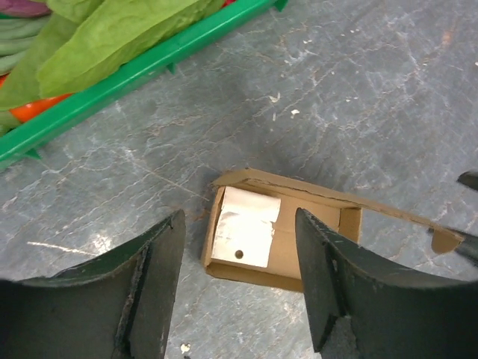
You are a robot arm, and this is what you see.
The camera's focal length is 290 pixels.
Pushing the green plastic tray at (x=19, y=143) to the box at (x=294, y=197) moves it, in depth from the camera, farther
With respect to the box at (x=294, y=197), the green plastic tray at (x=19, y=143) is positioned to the left in the frame.
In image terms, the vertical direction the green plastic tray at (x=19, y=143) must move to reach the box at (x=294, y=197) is down.
